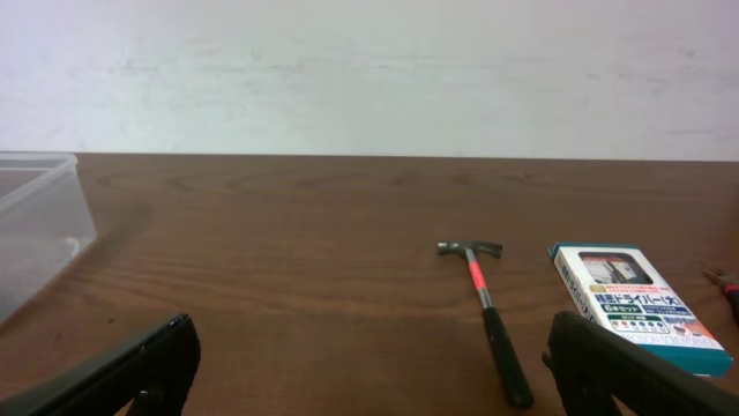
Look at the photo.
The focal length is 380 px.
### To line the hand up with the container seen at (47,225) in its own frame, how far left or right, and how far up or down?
0.301 m to the left and 0.091 m down

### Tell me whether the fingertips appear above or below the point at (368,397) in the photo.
above

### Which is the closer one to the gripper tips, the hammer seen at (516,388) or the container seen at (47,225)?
hammer

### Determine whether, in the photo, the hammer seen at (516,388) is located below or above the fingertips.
below

